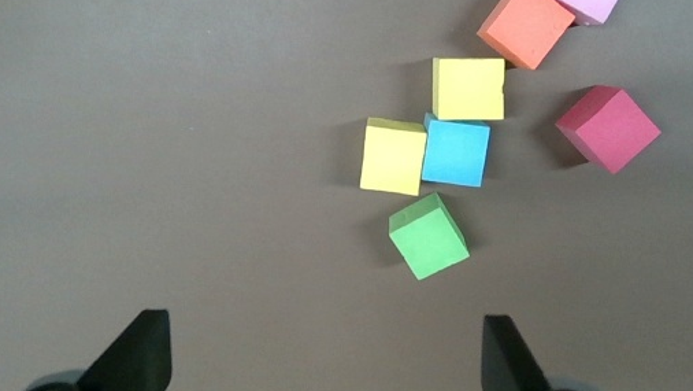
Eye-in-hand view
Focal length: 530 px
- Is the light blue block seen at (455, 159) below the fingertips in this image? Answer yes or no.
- No
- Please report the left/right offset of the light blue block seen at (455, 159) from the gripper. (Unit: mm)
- 103 mm to the right
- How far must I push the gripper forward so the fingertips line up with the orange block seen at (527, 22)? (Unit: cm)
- 34.9 cm
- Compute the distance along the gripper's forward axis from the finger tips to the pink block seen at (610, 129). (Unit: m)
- 0.354 m
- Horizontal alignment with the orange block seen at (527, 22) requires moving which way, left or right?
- Right
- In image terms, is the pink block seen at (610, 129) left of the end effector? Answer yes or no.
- No
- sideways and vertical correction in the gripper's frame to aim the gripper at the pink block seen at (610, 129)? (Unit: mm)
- 252 mm to the right, 43 mm up
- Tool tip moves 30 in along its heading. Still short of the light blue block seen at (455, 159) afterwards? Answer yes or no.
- No
